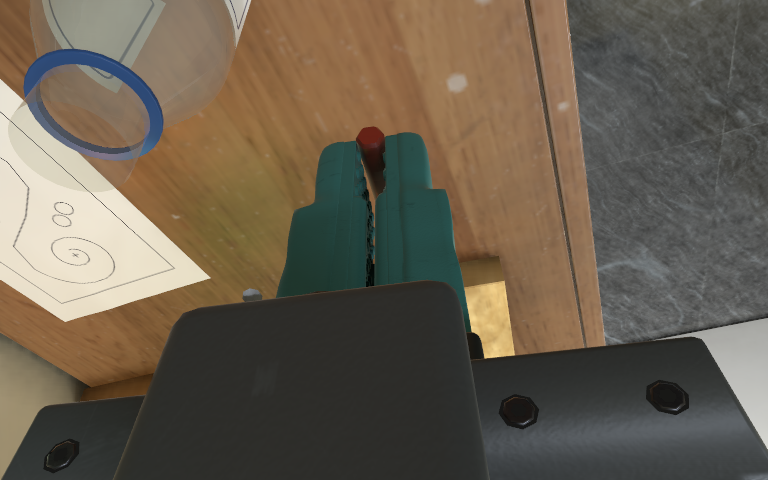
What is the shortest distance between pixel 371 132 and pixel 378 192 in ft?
0.076

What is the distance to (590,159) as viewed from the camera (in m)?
1.382

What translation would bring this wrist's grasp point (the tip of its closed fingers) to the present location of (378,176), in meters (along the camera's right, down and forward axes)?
(0.000, -0.001, -0.001)

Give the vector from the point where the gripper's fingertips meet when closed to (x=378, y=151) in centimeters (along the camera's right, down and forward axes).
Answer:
(0.0, -0.6, -1.1)

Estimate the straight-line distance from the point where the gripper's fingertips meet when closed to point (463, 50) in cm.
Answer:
16.1

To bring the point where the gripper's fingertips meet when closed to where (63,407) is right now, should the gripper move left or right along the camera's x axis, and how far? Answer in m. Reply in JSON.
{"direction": "left", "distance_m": 0.046}

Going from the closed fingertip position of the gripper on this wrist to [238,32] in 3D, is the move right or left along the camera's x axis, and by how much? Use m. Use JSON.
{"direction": "left", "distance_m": 0.046}

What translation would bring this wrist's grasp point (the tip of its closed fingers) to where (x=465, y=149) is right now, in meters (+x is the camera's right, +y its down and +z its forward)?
(0.052, -0.039, 0.180)

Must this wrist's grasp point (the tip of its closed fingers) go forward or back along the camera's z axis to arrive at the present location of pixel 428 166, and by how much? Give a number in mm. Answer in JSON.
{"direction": "back", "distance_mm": 21}

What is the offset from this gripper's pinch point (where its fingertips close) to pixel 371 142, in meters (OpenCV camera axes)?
(-0.002, -0.008, -0.013)

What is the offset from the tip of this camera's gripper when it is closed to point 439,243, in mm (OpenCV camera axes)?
(13, 18, -48)

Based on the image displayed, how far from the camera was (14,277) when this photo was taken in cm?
41.7

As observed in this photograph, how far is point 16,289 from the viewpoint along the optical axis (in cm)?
42.8

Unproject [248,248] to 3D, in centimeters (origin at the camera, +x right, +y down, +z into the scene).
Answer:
(-10.0, 0.6, 40.0)

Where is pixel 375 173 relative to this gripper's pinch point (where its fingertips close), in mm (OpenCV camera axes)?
(-1, -1, -3)

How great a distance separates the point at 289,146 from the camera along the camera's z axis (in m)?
0.332

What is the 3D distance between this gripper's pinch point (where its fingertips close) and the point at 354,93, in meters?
0.162

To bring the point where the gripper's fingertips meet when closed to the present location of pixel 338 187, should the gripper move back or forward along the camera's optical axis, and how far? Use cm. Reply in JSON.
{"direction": "back", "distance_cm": 2.6}
